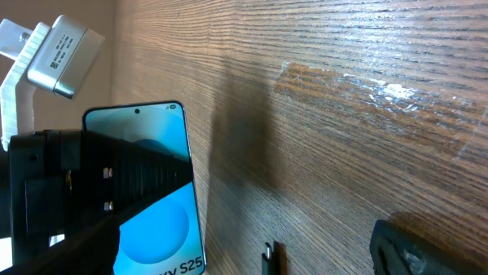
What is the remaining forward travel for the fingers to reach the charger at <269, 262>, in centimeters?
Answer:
Roughly 3.0 centimetres.
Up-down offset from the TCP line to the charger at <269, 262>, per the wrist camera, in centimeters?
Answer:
5.2 centimetres down.
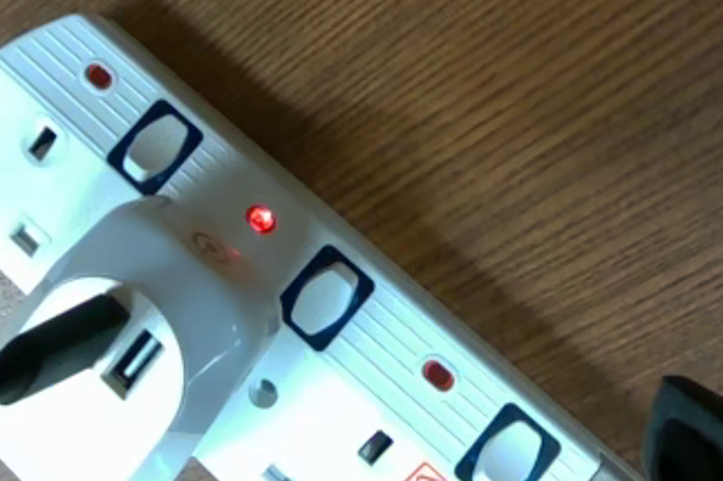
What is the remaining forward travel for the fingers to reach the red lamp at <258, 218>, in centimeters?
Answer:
Roughly 7.7 centimetres.
